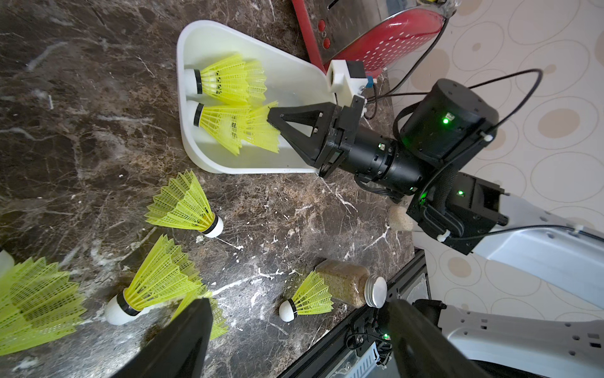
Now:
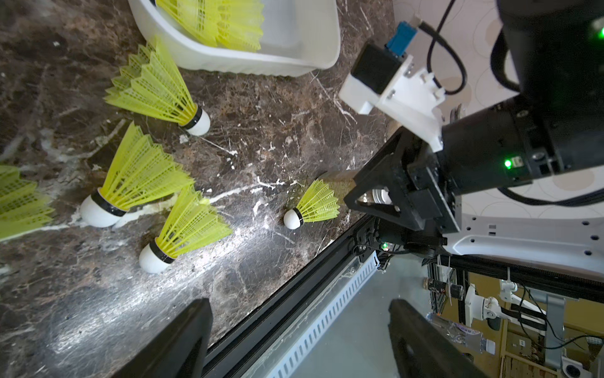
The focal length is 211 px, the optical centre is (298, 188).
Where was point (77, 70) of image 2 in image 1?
[130, 193]
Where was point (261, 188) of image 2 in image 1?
[261, 279]
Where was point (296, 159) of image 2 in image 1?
[296, 249]
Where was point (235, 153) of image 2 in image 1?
[241, 248]
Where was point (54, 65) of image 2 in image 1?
[115, 191]
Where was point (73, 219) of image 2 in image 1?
[97, 315]
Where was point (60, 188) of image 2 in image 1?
[94, 287]
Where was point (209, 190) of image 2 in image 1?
[214, 283]
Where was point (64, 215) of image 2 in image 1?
[91, 311]
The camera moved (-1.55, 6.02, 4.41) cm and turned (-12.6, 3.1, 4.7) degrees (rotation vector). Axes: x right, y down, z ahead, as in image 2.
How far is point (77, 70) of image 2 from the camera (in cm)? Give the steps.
In image 1: (130, 193)
Lens distortion: small, but non-square pixels can throw off triangulation
Estimated depth ≈ 17.0 cm
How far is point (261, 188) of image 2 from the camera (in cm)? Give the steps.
In image 1: (261, 279)
Lens distortion: small, but non-square pixels can throw off triangulation
Estimated depth ≈ 29.0 cm
